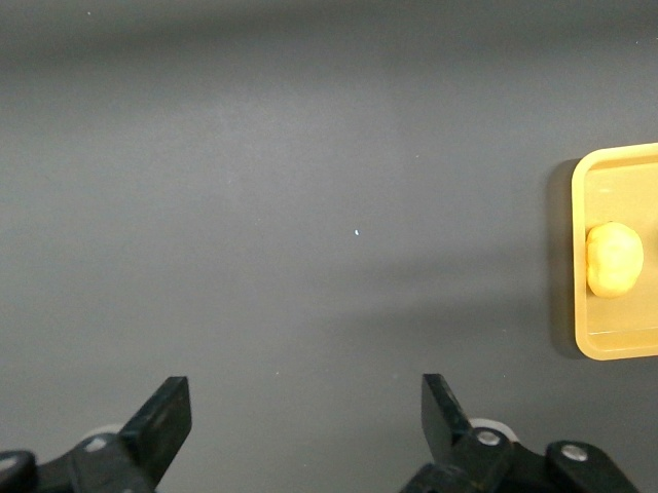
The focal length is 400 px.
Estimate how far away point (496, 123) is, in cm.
48.8
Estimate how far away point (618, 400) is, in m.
0.543
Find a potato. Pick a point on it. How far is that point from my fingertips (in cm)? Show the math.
Where the fingertips would meet: at (307, 401), depth: about 16.4 cm
Potato: at (614, 261), depth: about 45.8 cm
Forward = object depth - fingertip depth = 45.8 - 16.4 = 29.4 cm
Right of the fingertips: about 33.7 cm
Down from the fingertips: about -5.0 cm
Straight-line distance = sqrt(forward^2 + right^2 + down^2) = sqrt(29.4^2 + 33.7^2 + (-5.0)^2) = 45.0 cm
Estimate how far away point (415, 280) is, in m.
0.522
